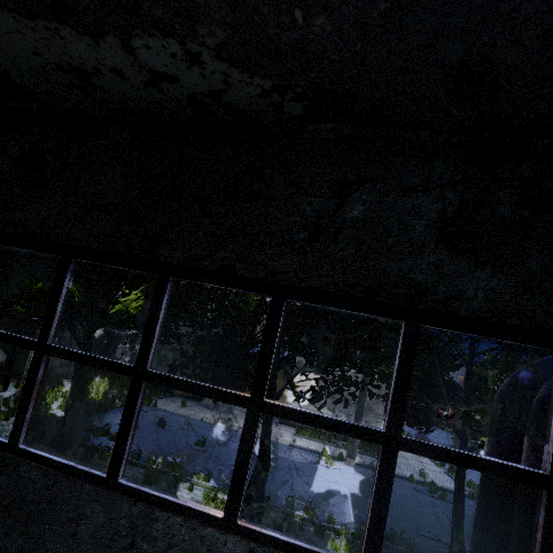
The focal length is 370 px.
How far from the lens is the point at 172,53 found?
3580mm

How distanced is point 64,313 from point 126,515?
7.99 m

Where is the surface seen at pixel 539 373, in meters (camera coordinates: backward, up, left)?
(-5.05, -1.29, -3.40)

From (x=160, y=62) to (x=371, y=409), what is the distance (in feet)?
80.6

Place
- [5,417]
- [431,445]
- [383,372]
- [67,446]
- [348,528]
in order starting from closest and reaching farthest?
[431,445], [383,372], [67,446], [348,528], [5,417]

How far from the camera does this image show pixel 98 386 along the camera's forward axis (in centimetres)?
2121

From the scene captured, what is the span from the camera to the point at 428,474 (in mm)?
20468

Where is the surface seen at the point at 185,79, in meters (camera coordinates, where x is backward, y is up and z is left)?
(-3.90, 2.01, 0.96)

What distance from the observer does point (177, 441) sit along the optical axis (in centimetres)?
1484

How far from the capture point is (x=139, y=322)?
303 inches

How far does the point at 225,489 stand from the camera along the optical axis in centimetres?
1071

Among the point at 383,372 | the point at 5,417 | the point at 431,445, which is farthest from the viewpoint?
the point at 5,417

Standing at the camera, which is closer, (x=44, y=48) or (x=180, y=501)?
(x=180, y=501)

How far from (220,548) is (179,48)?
4711 mm

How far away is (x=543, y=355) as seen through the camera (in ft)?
25.0

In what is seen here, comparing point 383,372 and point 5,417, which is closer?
point 383,372

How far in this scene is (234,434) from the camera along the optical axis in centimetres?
1859

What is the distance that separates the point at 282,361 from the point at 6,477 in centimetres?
689

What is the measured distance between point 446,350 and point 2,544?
8.36 m

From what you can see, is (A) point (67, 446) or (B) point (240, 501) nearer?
(B) point (240, 501)

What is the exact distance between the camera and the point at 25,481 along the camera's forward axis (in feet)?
11.8

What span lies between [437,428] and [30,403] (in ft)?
180

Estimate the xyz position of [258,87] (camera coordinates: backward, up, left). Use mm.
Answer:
(-3831, 1862, 201)
